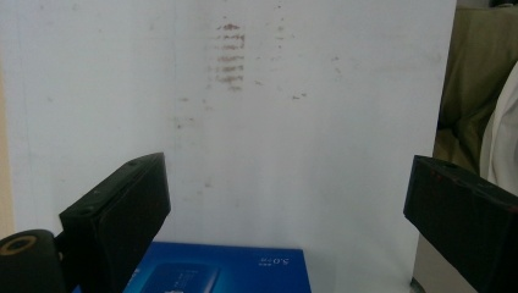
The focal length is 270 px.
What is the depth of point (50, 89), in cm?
30.8
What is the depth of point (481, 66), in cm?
38.9
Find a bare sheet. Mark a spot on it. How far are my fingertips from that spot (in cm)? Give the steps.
Where the fingertips would meet: at (281, 164), depth ≈ 11.4 cm
Bare sheet: at (293, 151), depth ≈ 30.8 cm
Ahead = object depth - fingertip depth = 30.8 - 11.4 = 19.4 cm
Right of the fingertips ≈ 3.0 cm
Down from the fingertips ≈ -0.2 cm
Straight-line distance = √(ahead² + right² + down²) = √(19.4² + 3.0² + (-0.2)²) = 19.6 cm
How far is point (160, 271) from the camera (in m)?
0.244
